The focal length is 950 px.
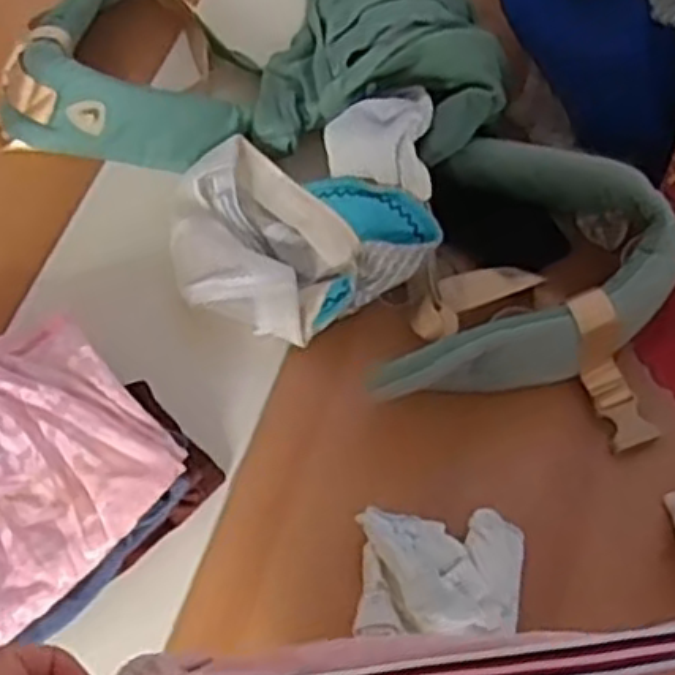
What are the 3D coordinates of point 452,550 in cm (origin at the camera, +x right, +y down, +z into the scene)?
(7.1, 13.1, 57.3)

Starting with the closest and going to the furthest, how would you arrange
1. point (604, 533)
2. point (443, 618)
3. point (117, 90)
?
point (443, 618) → point (604, 533) → point (117, 90)

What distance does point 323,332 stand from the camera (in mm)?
673

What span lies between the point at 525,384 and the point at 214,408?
22.1cm

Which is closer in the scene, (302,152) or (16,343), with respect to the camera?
(16,343)

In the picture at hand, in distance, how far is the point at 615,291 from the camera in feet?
2.100

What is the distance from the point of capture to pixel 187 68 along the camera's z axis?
0.858m

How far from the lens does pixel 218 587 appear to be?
0.595 m

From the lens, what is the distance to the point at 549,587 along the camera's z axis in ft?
2.021

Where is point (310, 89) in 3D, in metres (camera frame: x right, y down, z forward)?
(-0.021, -0.195, 0.757)

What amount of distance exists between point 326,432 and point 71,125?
283mm

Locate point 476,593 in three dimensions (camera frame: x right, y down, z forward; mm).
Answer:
(83, 153, 556)

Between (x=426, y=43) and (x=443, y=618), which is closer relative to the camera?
(x=443, y=618)

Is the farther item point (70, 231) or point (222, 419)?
point (70, 231)

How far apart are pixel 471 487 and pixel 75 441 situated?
0.264 m

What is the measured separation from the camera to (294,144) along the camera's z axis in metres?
0.738

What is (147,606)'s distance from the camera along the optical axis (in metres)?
0.671

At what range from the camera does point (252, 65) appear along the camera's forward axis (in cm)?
81.9

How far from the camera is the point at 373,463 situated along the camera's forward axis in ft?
2.079

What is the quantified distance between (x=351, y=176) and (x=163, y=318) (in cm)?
18.0

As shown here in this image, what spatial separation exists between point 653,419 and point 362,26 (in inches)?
14.33

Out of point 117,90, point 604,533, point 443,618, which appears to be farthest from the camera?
point 117,90

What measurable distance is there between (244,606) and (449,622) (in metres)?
0.132
